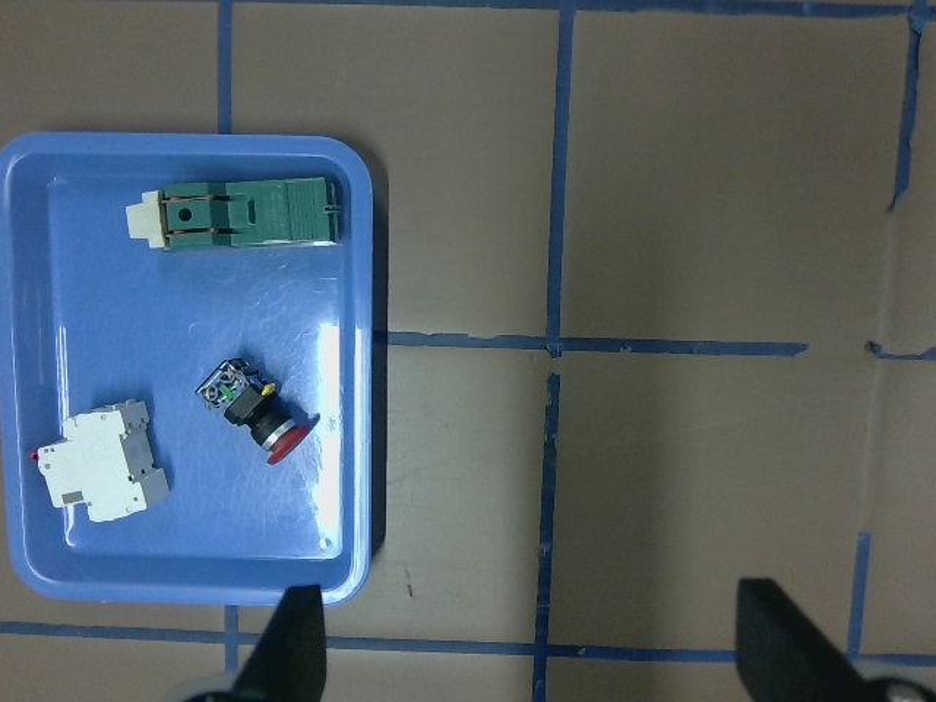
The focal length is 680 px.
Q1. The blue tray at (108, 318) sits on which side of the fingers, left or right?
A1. Left.

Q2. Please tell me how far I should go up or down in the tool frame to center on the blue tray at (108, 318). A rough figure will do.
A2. Up 2 inches.

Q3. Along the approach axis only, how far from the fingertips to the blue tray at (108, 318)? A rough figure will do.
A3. Approx. 14 inches.

